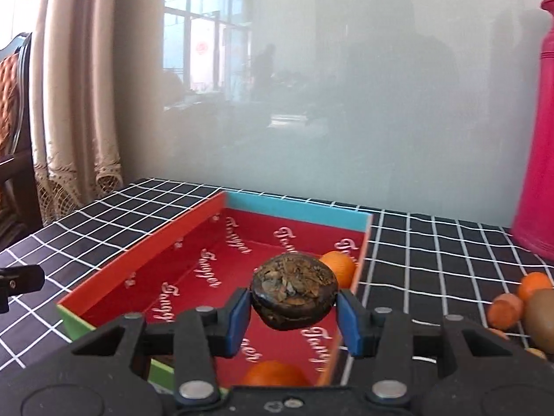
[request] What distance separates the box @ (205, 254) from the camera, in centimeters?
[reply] Approximately 33.5cm.
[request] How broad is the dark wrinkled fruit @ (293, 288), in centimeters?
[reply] Roughly 3.5cm.
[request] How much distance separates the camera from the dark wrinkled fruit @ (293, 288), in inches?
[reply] Estimated at 5.0in.
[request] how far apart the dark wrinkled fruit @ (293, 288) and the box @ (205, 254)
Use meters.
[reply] They're about 0.228m apart.
